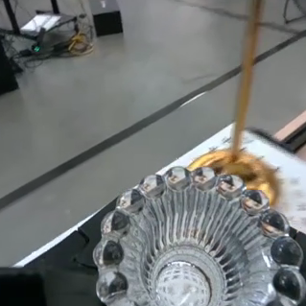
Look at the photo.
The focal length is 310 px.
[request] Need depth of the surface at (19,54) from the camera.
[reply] 2.64 m.
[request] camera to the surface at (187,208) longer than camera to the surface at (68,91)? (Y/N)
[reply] N.
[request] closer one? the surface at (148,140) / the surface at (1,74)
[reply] The surface at (148,140).
